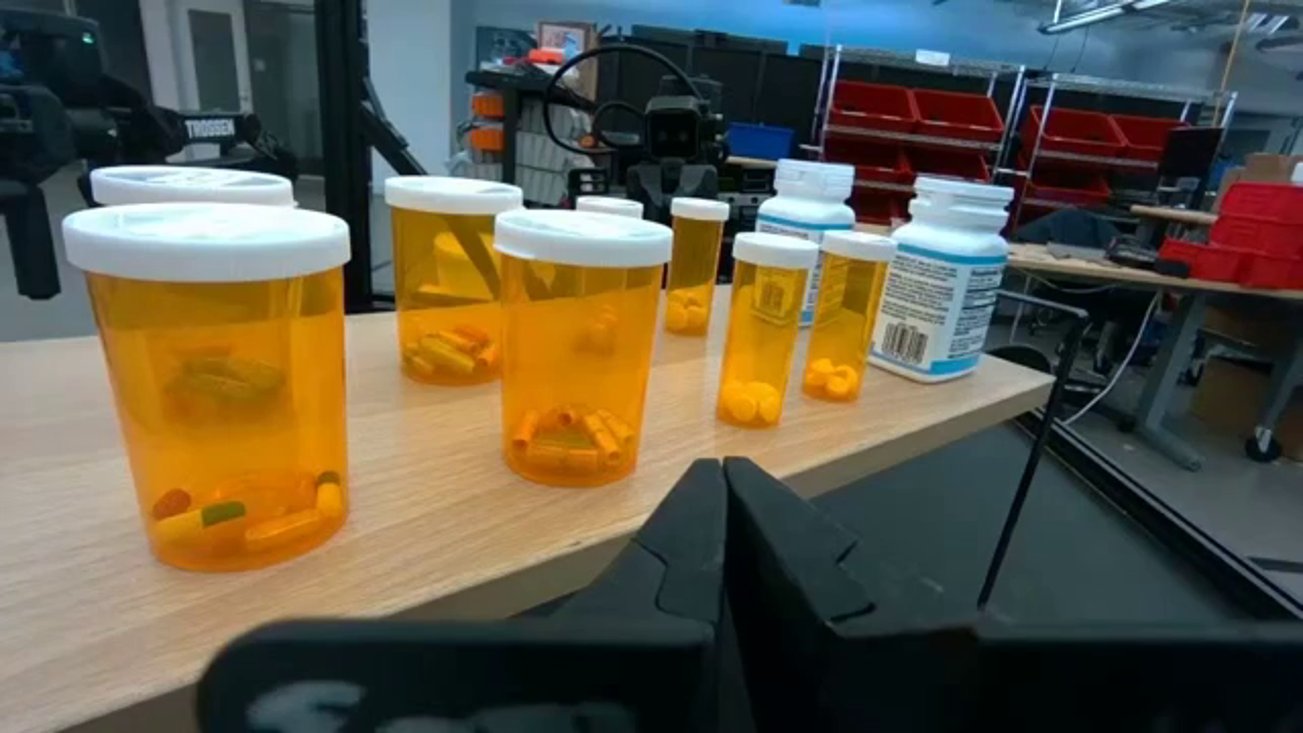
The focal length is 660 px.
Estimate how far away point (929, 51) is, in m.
4.42
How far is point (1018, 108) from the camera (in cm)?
427.1
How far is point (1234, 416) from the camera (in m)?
3.07
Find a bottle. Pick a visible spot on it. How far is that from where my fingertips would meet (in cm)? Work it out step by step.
Where the fingertips would meet: pixel (718, 480), depth ≈ 10.9 cm
Bottle: pixel (951, 247), depth ≈ 26.4 cm
Ahead = object depth - fingertip depth = 26.4 - 10.9 = 15.5 cm
Right of the fingertips ≈ 10.9 cm
Down from the fingertips ≈ -6.7 cm
Total distance = √(ahead² + right² + down²) = √(15.5² + 10.9² + (-6.7)²) = 20.1 cm
